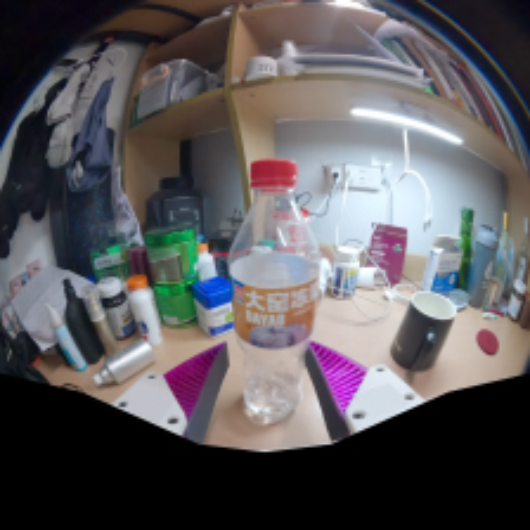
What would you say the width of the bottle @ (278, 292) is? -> around 0.048 metres
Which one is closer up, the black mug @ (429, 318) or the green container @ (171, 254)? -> the black mug
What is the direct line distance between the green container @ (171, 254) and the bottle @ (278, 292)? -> around 0.254 metres
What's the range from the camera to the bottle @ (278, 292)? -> around 0.108 metres
